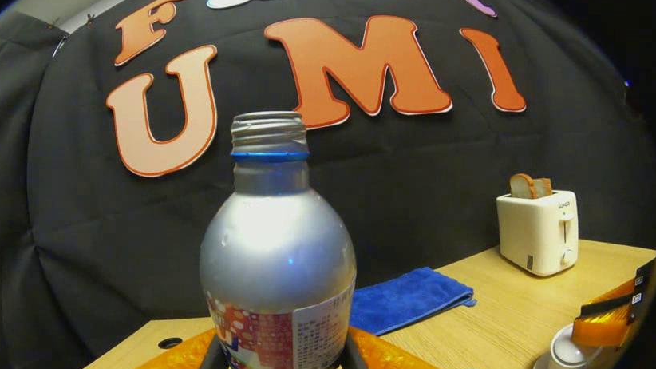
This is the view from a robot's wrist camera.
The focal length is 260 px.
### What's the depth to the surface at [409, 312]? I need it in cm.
It's roughly 34.0 cm from the lens.

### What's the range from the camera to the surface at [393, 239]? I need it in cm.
About 49.0 cm from the camera.

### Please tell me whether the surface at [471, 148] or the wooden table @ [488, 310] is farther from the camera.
The surface at [471, 148], by depth.

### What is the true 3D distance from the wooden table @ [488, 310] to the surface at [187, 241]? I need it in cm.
56.8 cm

